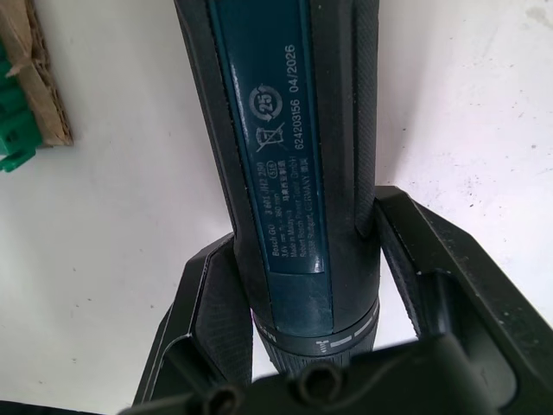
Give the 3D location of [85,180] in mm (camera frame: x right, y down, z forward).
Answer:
(-67, -9, 117)

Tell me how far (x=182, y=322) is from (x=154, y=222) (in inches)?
2.52

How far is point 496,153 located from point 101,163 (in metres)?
0.125

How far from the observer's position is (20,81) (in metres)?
0.098

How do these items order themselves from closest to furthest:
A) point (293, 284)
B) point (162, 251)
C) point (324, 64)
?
point (324, 64)
point (293, 284)
point (162, 251)

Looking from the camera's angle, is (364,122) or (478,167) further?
(478,167)

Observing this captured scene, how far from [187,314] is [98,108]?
7.2 cm

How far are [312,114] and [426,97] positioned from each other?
5.0cm

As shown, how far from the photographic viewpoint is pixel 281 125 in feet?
0.203

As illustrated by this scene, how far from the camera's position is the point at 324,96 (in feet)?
0.198

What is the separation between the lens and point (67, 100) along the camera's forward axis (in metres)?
0.103

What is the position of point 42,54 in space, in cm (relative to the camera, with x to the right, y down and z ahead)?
(-6.7, -4.4, 9.6)

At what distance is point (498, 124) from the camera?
0.095 m

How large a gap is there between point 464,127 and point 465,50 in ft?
0.069

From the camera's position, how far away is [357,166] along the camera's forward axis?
0.226 feet

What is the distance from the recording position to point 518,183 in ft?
0.339

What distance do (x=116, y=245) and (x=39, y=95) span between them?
0.059 meters

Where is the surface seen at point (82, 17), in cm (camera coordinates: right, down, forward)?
(-5.1, -5.0, 8.8)

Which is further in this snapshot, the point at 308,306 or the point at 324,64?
the point at 308,306

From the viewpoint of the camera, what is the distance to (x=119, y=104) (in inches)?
3.94

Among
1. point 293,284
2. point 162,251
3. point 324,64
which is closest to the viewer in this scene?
point 324,64

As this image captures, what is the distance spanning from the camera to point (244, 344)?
0.089 meters

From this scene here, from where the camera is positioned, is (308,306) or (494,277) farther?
(308,306)
